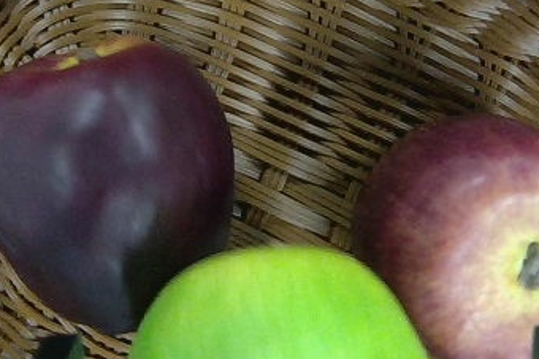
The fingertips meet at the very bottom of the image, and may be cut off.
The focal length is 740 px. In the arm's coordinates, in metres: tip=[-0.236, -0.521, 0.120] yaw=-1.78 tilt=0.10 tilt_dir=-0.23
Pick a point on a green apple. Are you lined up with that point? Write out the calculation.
Green apple: pixel (275, 355)
Where the gripper would land: (303, 349)
Gap right in the image ≈ -0.007 m
Gap up in the image ≈ 0.003 m
Image right, in the arm's axes = (cos(yaw), sin(yaw)) = (cos(-1.78), sin(-1.78)) = (-0.208, -0.978)
Image up, in the arm's axes = (-sin(yaw), cos(yaw)) = (0.978, -0.208)
Move = gap right × image right + gap up × image up = -0.007 × (-0.208, -0.978) + 0.003 × (0.978, -0.208) = (0.004, 0.006) m
Goal = tip + move = (-0.236, -0.521) + (0.004, 0.006) = (-0.232, -0.515) m
Distance to move = √(0.004² + 0.006²) = 0.007 m
Lined up (within 0.02 m)? 0.007 < 0.02, so yes
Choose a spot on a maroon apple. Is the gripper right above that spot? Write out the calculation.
Maroon apple: pixel (103, 164)
Where the gripper would land: (303, 349)
Gap right in the image ≈ -0.049 m
Gap up in the image ≈ 0.038 m
Image right, in the arm's axes = (cos(yaw), sin(yaw)) = (cos(-1.78), sin(-1.78)) = (-0.208, -0.978)
Image up, in the arm's axes = (-sin(yaw), cos(yaw)) = (0.978, -0.208)
Move = gap right × image right + gap up × image up = -0.049 × (-0.208, -0.978) + 0.038 × (0.978, -0.208) = (0.047, 0.040) m
Goal = tip + move = (-0.236, -0.521) + (0.047, 0.040) = (-0.189, -0.481) m
Distance to move = √(0.047² + 0.040²) = 0.062 m
Lined up (within 0.02 m)? 0.062 ≥ 0.02, so no
